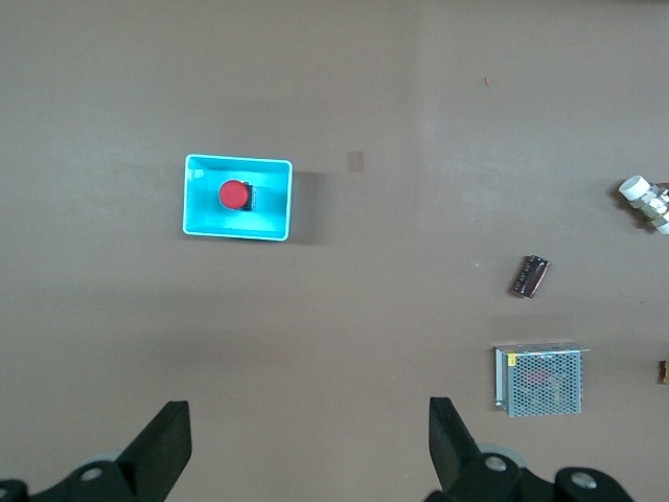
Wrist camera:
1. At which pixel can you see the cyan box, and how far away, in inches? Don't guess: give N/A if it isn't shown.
(198, 224), 23.1 inches
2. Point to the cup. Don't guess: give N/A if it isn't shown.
N/A
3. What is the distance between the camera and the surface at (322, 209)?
24.2 inches
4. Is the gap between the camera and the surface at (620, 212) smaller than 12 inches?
No
